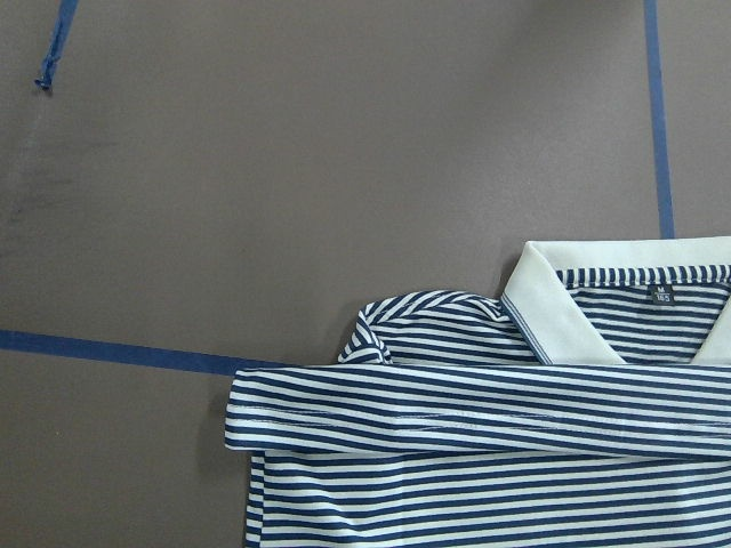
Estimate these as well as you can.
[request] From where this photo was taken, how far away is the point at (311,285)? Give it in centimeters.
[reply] Around 30.4 cm.
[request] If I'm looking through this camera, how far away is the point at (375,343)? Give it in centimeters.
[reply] Around 28.2 cm.
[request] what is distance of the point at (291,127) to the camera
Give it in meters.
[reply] Around 0.331 m.
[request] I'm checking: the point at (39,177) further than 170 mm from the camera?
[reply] Yes.
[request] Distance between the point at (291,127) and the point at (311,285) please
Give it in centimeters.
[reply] Around 10.3 cm.
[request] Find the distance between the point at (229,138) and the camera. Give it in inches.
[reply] Around 12.7 in.
